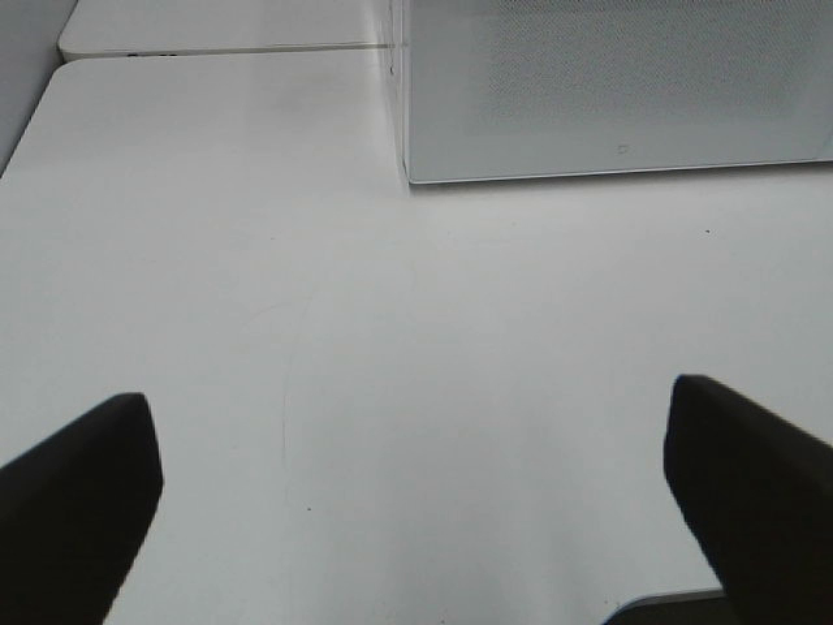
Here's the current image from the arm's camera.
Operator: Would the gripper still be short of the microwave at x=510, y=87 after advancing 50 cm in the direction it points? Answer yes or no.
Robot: no
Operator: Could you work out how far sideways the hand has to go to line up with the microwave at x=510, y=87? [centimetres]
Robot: right 8 cm
